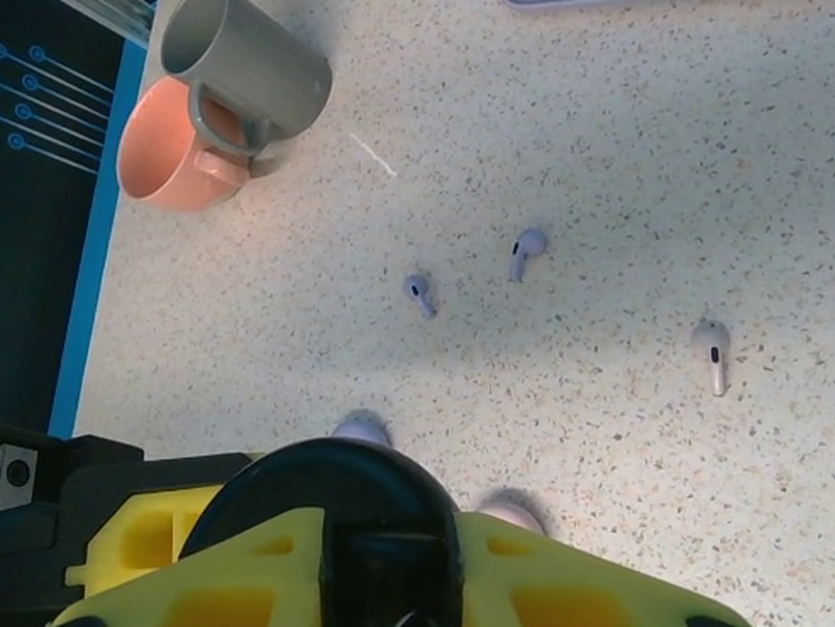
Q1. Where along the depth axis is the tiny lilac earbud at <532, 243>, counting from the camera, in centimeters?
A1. 39.1

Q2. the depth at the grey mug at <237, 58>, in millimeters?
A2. 483

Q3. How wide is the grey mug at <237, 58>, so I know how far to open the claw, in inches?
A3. 5.2

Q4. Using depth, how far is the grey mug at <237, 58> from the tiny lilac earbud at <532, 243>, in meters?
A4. 0.258

